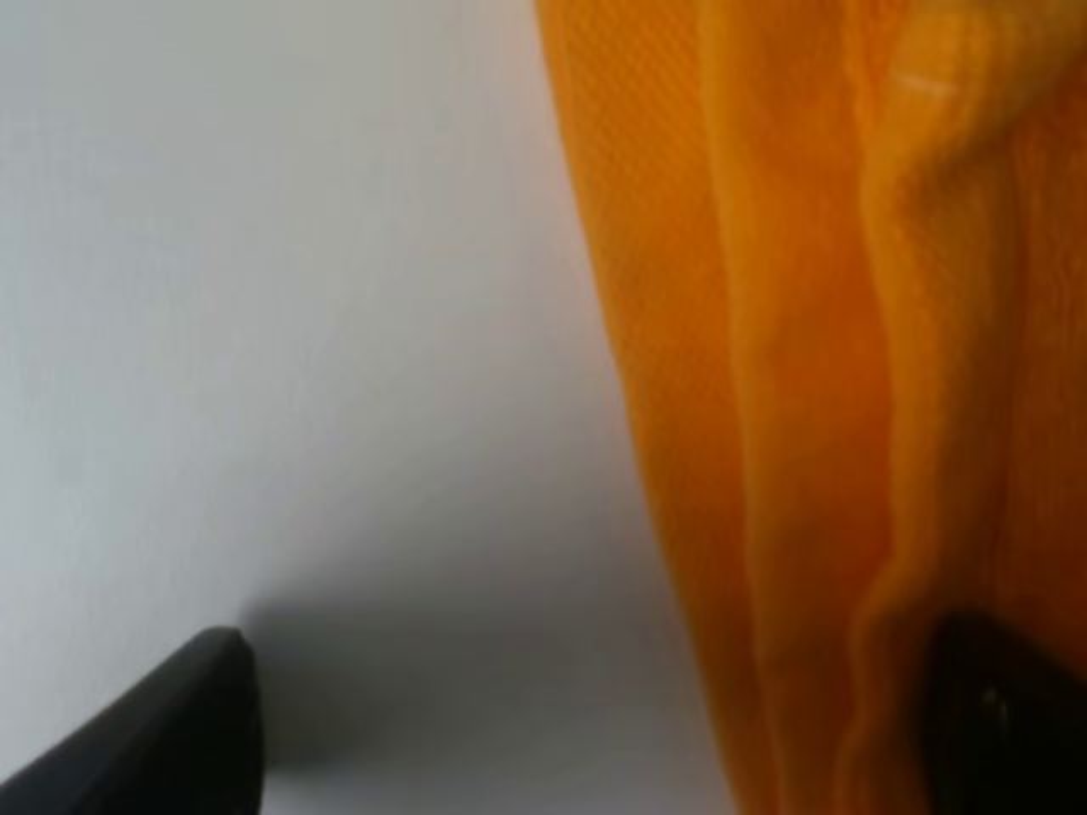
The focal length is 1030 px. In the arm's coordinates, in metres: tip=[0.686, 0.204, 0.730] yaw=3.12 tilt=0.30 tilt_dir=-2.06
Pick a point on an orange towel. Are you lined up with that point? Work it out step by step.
Orange towel: at (833, 194)
Going straight down, the gripper lands at: (582, 666)
Gap right in the picture ≈ 0.024 m
Gap up in the picture ≈ 0.055 m
Picture right, in the arm's axes = (cos(yaw), sin(yaw)) = (cos(3.12), sin(3.12)) = (-1.000, 0.022)
Picture up, in the arm's axes = (-sin(yaw), cos(yaw)) = (-0.022, -1.000)
Move = gap right · picture right + gap up · picture up = 0.024 · (-1.000, 0.022) + 0.055 · (-0.022, -1.000) = (-0.025, -0.054) m
New position = tip + move = (0.686, 0.204) + (-0.025, -0.054) = (0.661, 0.150) m
Length of the move = √((-0.025)² + (-0.054)²) = 0.060 m
Lined up (within 0.02 m)? 0.060 ≥ 0.02, so no
